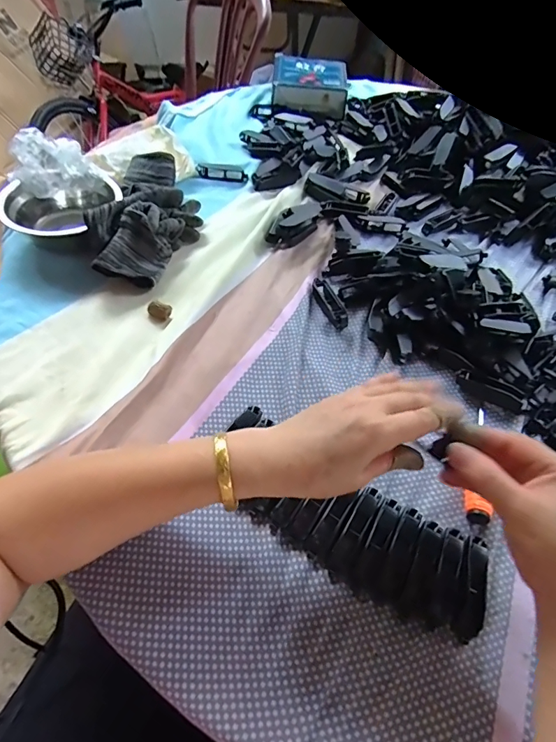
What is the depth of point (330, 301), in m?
0.476
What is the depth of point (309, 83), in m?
0.787
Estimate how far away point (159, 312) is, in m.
0.452
